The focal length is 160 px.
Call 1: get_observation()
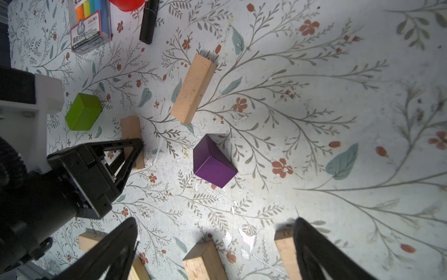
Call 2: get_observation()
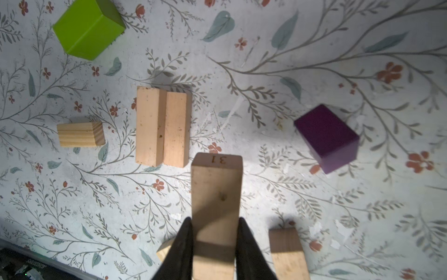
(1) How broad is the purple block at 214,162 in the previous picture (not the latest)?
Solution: Somewhere near 36 millimetres.
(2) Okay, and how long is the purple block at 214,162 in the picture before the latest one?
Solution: I'd say 56 millimetres.
